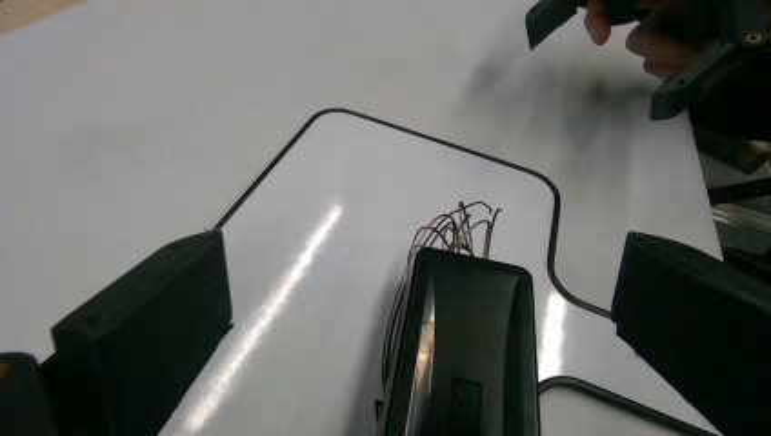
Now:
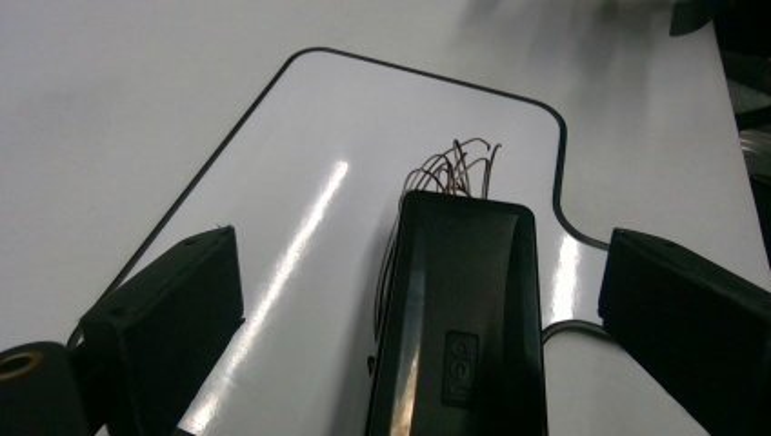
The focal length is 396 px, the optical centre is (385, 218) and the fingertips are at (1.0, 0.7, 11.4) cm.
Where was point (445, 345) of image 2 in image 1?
[451, 391]
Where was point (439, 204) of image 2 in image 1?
[447, 261]
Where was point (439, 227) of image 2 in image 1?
[447, 282]
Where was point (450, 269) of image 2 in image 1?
[456, 321]
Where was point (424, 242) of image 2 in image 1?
[434, 295]
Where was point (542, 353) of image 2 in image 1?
[538, 403]
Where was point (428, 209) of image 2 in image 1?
[437, 265]
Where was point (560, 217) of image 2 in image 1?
[554, 279]
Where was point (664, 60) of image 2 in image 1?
[644, 142]
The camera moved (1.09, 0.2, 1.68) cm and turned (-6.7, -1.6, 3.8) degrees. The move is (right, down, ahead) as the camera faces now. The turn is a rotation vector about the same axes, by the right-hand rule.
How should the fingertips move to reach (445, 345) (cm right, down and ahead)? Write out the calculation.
In image 1: (451, 391)
Lens distortion: small
Without the rotation = (451, 391) rotated by (6.7, 1.6, -3.8) degrees = (469, 334)
Parallax in x = 469 - 445 = 24 px
Pixels from centre = 469 - 385 = 84 px
Depth = (focal length * move right - pixels from centre * move ahead) / parallax = (396 * 1.09 - 84 * 1.68) / 24 = (431.64 - 141.12) / 24 = 290.52 / 24 = 12.1 cm
Right of the camera = (x - centre x) * depth / focal length = (445 - 385) * 12.1 / 396 = 1.8 cm
Down from the camera = (y - centre y) * depth / focal length = (345 - 218) * 12.1 / 396 = 3.9 cm
From the fingertips = (right, down, depth) - fingertips = (1.8, 3.9, 12.1) - (1.0, 0.7, 11.4) = (0.8, 3.2, 0.7) cm
Between the fingers? no
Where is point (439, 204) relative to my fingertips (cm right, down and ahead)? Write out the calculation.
In image 1: (447, 261)
Lens distortion: small
Without the rotation = (447, 261) rotated by (6.7, 1.6, -3.8) degrees = (459, 210)
Parallax in x = 459 - 439 = 20 px
Pixels from centre = 459 - 385 = 74 px
Depth = (focal length * move right - pixels from centre * move ahead) / parallax = (396 * 1.09 - 74 * 1.68) / 20 = (431.64 - 124.32) / 20 = 307.32 / 20 = 15.4 cm
Right of the camera = (x - centre x) * depth / focal length = (439 - 385) * 15.4 / 396 = 2.1 cm
Down from the camera = (y - centre y) * depth / focal length = (204 - 218) * 15.4 / 396 = -0.5 cm
From the fingertips = (right, down, depth) - fingertips = (2.1, -0.5, 15.4) - (1.0, 0.7, 11.4) = (1.1, -1.2, 4.0) cm
Between the fingers? no
